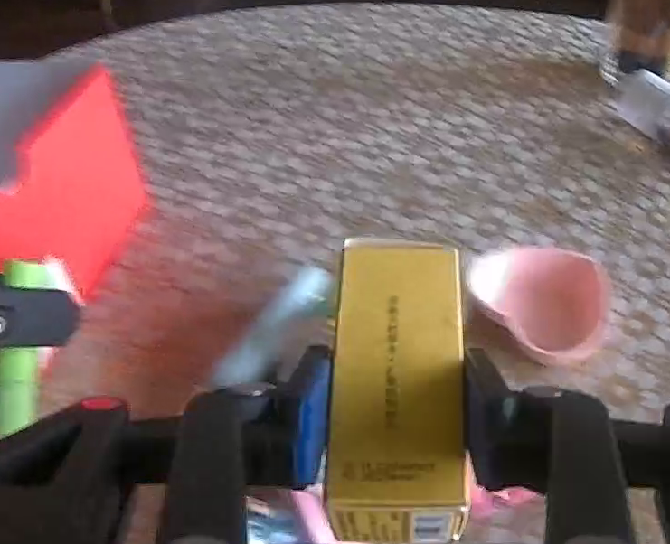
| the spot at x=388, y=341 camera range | 13 centimetres |
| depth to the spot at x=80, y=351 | 35 centimetres |
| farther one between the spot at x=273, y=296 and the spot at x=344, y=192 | the spot at x=344, y=192 |
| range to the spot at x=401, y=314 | 14 centimetres |
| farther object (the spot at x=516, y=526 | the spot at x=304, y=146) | the spot at x=304, y=146 |
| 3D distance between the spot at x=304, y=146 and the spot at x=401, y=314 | 33 centimetres |
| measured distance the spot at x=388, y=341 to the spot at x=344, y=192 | 29 centimetres |
